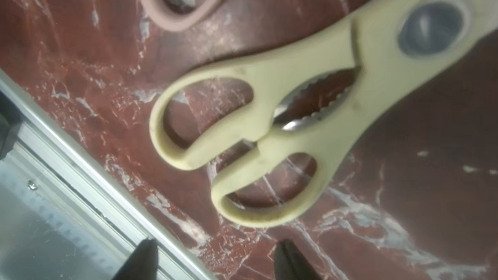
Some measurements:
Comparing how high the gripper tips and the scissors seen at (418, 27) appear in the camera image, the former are lower.
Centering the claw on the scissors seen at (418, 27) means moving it 5.4cm right and 8.0cm up.
